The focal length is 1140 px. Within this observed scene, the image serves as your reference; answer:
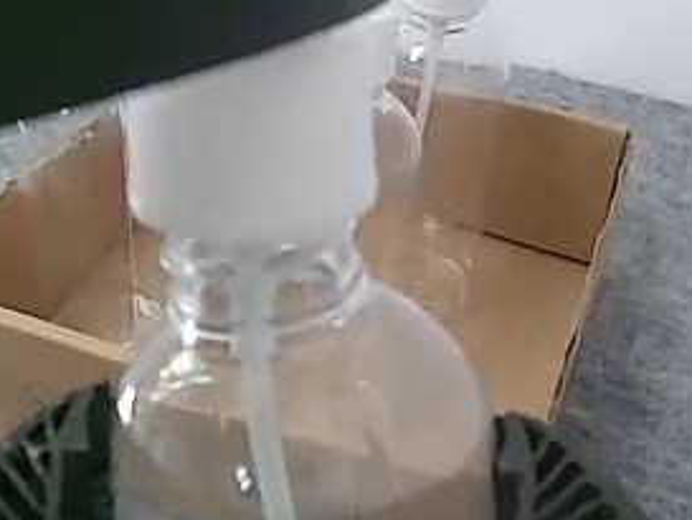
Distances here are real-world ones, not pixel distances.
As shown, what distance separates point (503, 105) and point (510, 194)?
30 mm

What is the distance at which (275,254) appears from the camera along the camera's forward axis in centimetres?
10.6

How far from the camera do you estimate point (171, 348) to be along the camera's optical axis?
11.7 cm

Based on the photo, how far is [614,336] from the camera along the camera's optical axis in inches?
13.43

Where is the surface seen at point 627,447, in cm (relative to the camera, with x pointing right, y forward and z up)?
(7.5, 31.0, -5.0)

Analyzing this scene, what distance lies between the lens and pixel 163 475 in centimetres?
11.6

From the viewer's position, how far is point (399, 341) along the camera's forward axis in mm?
119

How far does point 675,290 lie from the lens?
14.08 inches

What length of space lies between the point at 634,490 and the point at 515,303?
0.237ft

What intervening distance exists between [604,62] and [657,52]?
0.074 ft

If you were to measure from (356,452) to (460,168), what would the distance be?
0.260 meters

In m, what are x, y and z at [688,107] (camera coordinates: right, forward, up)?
(0.132, 0.443, 0.059)

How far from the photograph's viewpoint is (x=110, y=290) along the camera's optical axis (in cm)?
34.3

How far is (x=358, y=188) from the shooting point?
4.18 inches

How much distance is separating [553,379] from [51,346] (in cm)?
14.1

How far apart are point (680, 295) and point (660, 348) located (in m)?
0.026

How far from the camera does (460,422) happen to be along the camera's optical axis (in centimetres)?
12.0

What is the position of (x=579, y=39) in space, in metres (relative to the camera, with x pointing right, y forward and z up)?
(0.100, 0.488, 0.095)
